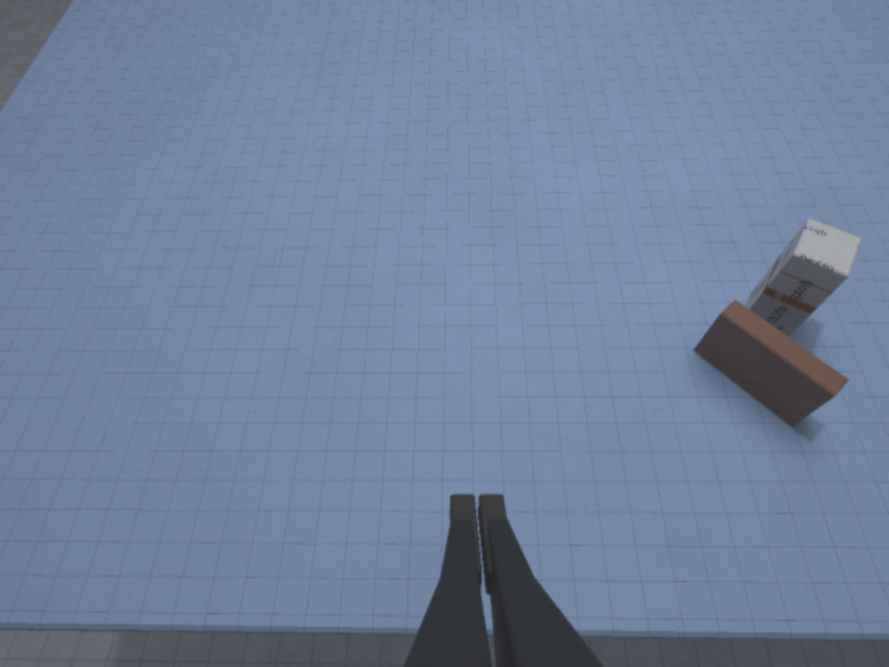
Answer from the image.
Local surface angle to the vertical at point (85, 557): 90 degrees
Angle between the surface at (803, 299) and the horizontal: 90 degrees
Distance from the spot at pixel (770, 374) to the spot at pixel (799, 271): 2 inches
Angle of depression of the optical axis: 59 degrees
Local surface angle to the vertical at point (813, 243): 90 degrees
